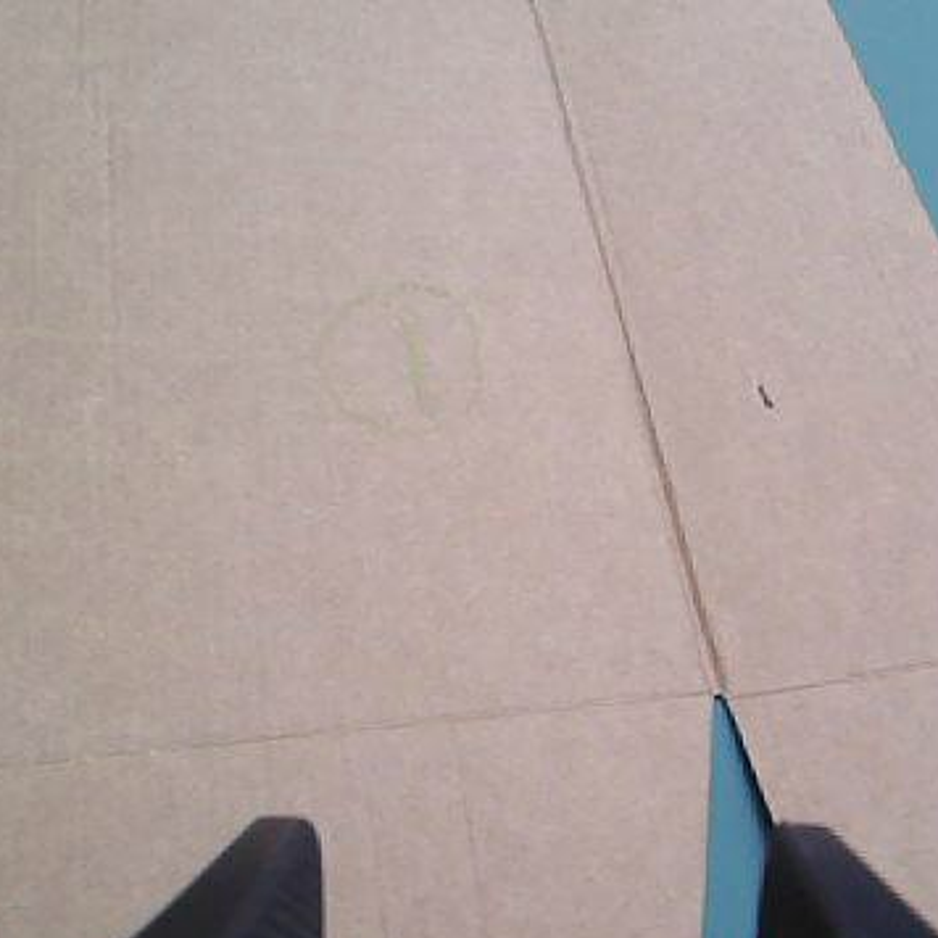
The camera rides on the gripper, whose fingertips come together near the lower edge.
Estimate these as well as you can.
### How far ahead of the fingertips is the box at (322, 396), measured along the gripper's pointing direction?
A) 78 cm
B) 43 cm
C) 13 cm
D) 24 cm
D

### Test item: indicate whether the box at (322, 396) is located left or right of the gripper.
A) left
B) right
A

